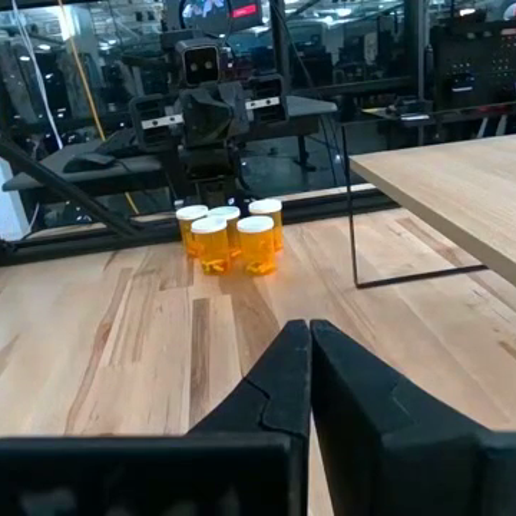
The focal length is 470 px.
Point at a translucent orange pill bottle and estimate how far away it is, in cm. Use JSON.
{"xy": [255, 227], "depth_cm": 56.3}
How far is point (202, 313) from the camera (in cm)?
50.6
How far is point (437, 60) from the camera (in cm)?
217.3
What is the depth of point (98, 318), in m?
0.521
